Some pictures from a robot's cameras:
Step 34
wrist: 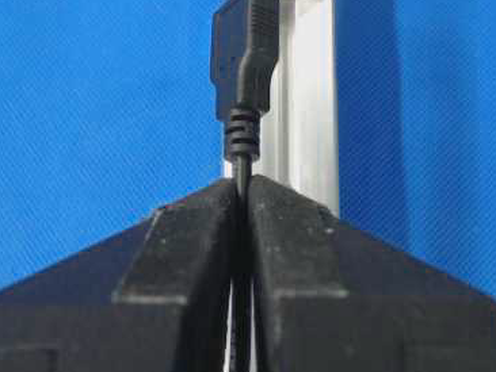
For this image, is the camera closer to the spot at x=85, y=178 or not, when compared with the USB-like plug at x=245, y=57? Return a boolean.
false
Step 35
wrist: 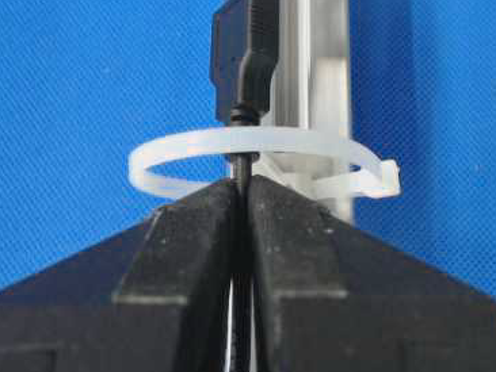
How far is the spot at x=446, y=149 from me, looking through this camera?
23.9 centimeters
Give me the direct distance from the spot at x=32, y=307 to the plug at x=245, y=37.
7.0 centimeters
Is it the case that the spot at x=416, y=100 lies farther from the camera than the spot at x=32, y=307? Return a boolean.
true
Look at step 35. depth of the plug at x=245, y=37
14.9 centimeters
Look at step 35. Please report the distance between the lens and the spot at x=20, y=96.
24.4 centimeters
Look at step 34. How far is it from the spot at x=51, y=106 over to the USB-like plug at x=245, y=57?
12.3 centimeters
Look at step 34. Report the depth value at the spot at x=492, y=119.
25.6 centimeters
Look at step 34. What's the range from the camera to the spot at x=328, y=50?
23.3 centimeters
